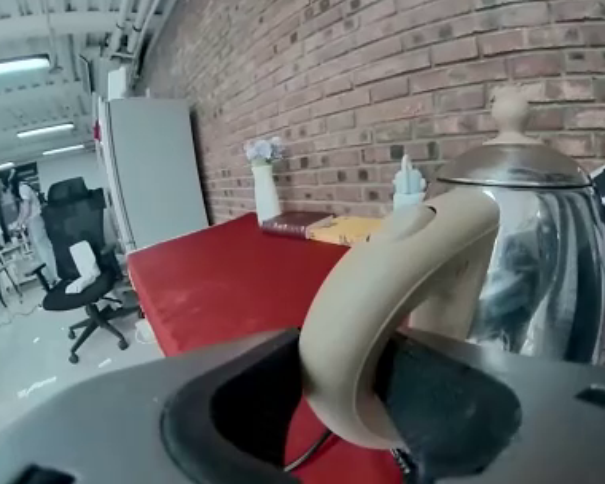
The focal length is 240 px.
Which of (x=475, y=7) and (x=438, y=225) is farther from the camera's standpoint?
(x=475, y=7)

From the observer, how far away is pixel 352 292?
0.07 metres

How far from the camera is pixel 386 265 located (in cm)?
7.1

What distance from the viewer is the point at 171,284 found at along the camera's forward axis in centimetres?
56.2

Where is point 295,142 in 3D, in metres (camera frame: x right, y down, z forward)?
(-0.032, -0.371, 0.854)

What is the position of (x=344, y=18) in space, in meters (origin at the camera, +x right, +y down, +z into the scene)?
(0.108, -0.665, 0.532)

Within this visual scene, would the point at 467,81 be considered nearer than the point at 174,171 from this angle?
Yes

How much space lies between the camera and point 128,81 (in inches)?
99.89

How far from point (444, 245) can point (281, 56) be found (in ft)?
3.26

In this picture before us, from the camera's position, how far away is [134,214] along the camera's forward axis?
1.27 metres

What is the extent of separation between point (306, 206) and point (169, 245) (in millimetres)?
543

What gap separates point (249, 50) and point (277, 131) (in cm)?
43.1

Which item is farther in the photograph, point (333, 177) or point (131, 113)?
point (131, 113)

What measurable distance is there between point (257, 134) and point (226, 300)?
809mm

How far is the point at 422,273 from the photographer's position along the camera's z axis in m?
0.07

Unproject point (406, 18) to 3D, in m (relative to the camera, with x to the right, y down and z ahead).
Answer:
(0.250, -0.563, 0.418)

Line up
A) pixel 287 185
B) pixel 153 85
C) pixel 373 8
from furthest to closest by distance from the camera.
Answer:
pixel 153 85
pixel 287 185
pixel 373 8

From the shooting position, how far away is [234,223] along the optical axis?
1.05 m

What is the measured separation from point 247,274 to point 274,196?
407mm

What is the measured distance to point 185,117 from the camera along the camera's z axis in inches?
53.50

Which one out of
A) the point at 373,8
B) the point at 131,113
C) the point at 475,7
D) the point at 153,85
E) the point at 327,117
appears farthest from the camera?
the point at 153,85

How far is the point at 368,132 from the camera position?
0.63m

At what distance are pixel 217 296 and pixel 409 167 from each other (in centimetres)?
50.2
